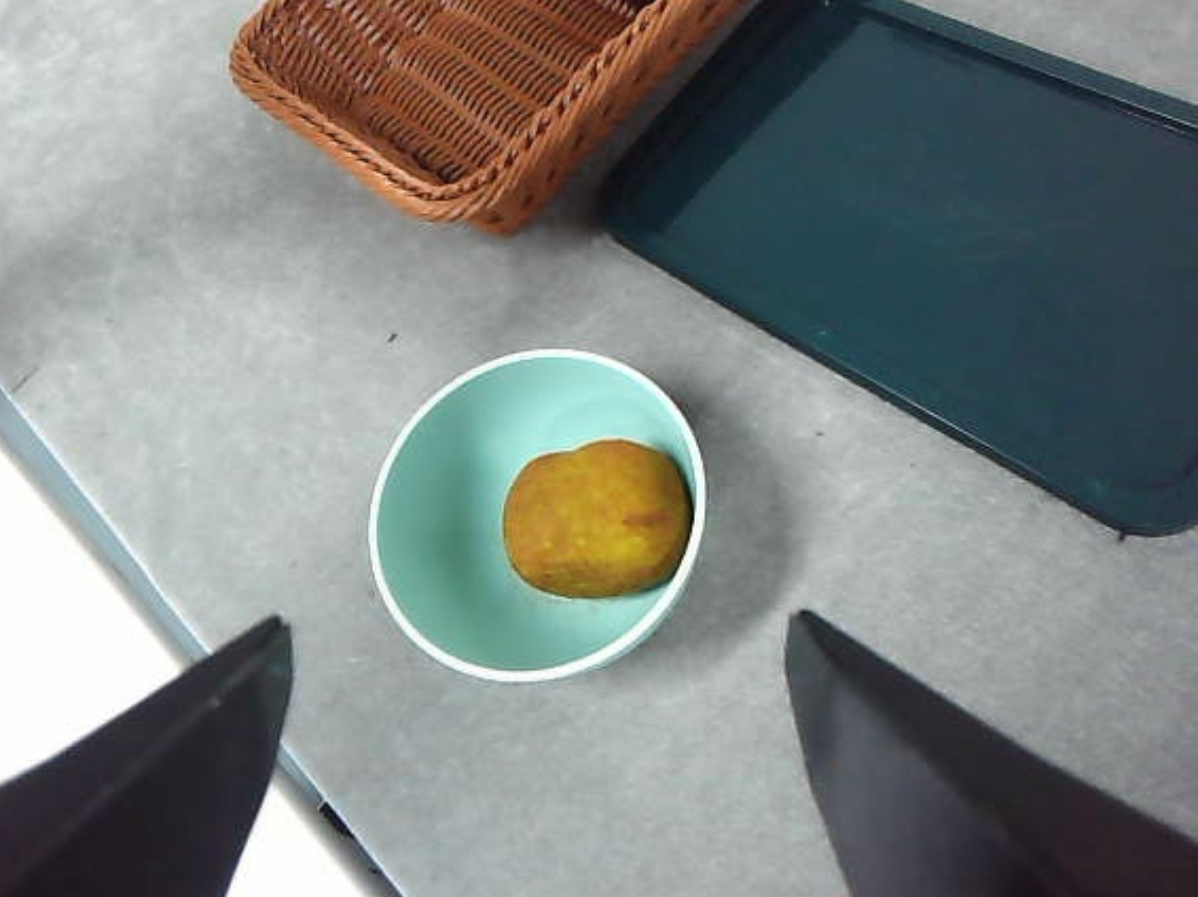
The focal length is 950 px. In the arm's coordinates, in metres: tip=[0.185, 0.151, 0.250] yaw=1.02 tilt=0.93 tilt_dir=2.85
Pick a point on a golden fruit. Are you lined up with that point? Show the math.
Golden fruit: pixel (600, 517)
Going straight down, the gripper lands at: (764, 838)
Offset right in the picture: about -0.037 m
Offset up in the picture: about 0.093 m
Picture right, in the arm's axes = (cos(yaw), sin(yaw)) = (cos(1.02), sin(1.02)) = (0.523, 0.852)
Picture up, in the arm's axes = (-sin(yaw), cos(yaw)) = (-0.852, 0.523)
Move = offset right * picture right + offset up * picture up = -0.037 * (0.523, 0.852) + 0.093 * (-0.852, 0.523) = (-0.099, 0.017) m
New position = tip + move = (0.185, 0.151) + (-0.099, 0.017) = (0.086, 0.168) m
Length of the move = sqrt((-0.099)^2 + 0.017^2) = 0.100 m
Lined up (within 0.02 m)? 0.100 >= 0.02, so no
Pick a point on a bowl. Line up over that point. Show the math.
Bowl: pixel (426, 525)
Going straight down, the gripper lands at: (764, 838)
Offset right in the picture: about -0.108 m
Offset up in the picture: about 0.105 m
Picture right, in the arm's axes = (cos(yaw), sin(yaw)) = (cos(1.02), sin(1.02)) = (0.523, 0.852)
Picture up, in the arm's axes = (-sin(yaw), cos(yaw)) = (-0.852, 0.523)
Move = offset right * picture right + offset up * picture up = -0.108 * (0.523, 0.852) + 0.105 * (-0.852, 0.523) = (-0.146, -0.037) m
New position = tip + move = (0.185, 0.151) + (-0.146, -0.037) = (0.039, 0.114) m
Length of the move = sqrt((-0.146)^2 + (-0.037)^2) = 0.151 m
Lined up before moving (within 0.02 m)? 0.151 >= 0.02, so no
